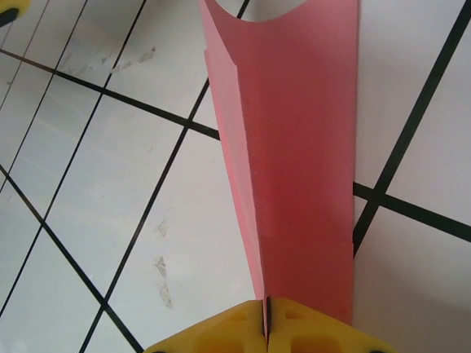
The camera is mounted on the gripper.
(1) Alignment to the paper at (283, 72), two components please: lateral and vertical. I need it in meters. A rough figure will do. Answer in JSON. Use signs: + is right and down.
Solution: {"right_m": 0.01, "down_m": -0.06}
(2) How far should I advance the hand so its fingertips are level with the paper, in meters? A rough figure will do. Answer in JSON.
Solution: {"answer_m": 0.07}
